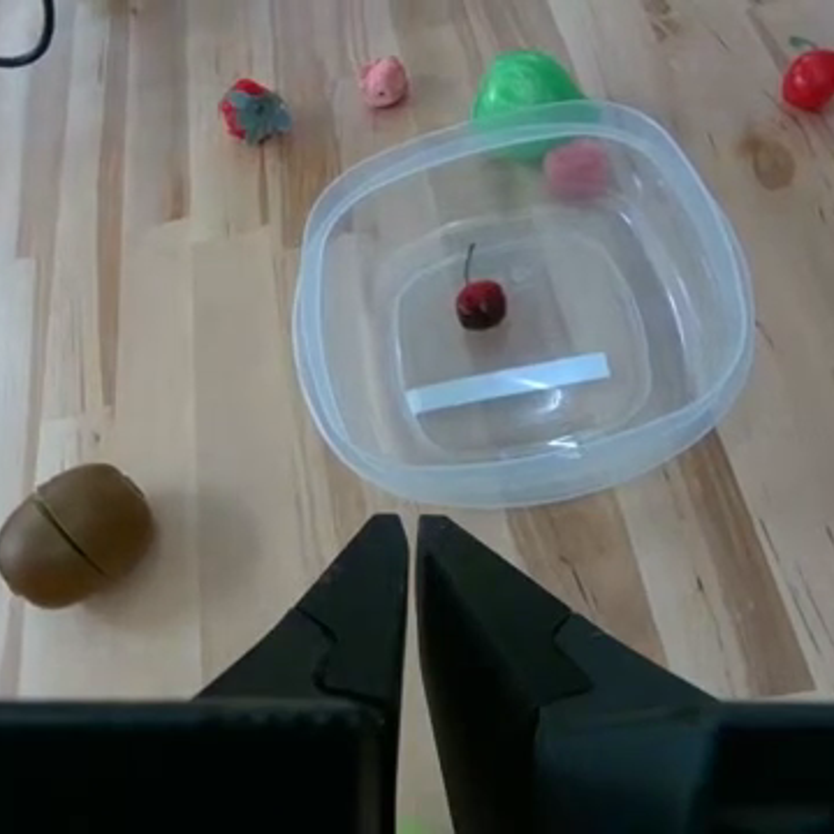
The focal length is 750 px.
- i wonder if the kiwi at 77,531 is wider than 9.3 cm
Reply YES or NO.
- NO
